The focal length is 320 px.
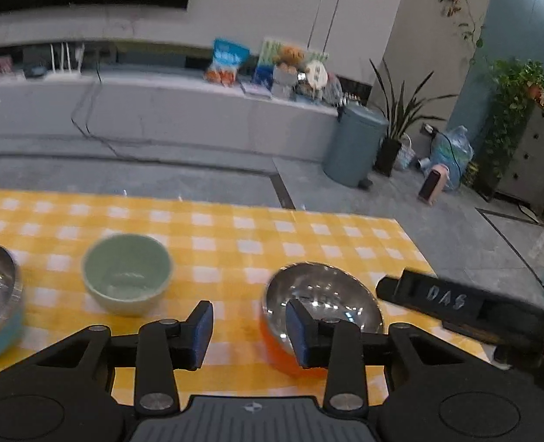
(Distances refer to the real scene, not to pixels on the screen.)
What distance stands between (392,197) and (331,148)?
0.43 m

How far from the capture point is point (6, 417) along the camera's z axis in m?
0.04

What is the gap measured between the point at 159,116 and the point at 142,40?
45.1 centimetres

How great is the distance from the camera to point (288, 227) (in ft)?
1.65

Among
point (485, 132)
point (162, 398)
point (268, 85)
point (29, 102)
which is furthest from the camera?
point (485, 132)

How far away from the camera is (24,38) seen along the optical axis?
3.742 ft

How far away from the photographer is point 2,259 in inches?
8.85

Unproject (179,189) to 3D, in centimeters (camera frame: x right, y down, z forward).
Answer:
(-35.8, -12.2, 121.9)

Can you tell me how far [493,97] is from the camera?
1.96 meters

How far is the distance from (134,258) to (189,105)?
1.27 meters

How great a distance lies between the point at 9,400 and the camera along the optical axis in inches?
1.75

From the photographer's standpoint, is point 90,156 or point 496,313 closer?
point 496,313

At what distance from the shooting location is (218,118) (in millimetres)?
1505

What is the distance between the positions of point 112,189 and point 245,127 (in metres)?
0.73

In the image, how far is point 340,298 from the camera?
0.33 m

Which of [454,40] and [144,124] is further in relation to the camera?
[454,40]

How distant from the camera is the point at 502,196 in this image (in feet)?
7.71

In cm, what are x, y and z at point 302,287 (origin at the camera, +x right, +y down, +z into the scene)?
(3.2, 6.7, 32.3)

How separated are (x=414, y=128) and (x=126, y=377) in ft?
7.49

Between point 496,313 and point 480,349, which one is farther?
point 480,349

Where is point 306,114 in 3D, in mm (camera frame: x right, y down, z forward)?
(176, -539, 1580)

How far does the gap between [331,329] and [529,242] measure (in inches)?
103.89

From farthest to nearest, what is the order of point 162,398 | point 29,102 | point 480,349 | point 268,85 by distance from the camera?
point 268,85 → point 29,102 → point 480,349 → point 162,398
